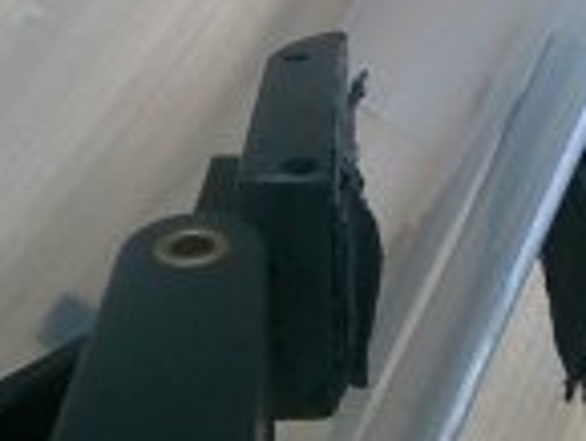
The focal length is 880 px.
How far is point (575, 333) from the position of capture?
8.9cm

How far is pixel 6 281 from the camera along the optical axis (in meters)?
0.161

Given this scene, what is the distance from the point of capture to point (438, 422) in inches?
3.34

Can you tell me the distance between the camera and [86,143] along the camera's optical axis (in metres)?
0.168

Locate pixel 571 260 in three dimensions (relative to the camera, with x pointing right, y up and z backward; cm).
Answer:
(2.9, -0.4, -8.9)

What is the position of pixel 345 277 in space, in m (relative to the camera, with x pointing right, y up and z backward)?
(0.005, -0.005, -0.085)

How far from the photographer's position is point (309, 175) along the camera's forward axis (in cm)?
8.1

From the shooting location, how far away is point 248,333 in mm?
67

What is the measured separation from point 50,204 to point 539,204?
0.106m

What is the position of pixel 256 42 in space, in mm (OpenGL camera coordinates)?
(-7, 36, -177)

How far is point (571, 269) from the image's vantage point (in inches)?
3.51

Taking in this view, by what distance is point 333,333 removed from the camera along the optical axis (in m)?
0.086

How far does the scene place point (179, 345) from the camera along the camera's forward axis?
66 mm

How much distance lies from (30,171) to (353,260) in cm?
9.6
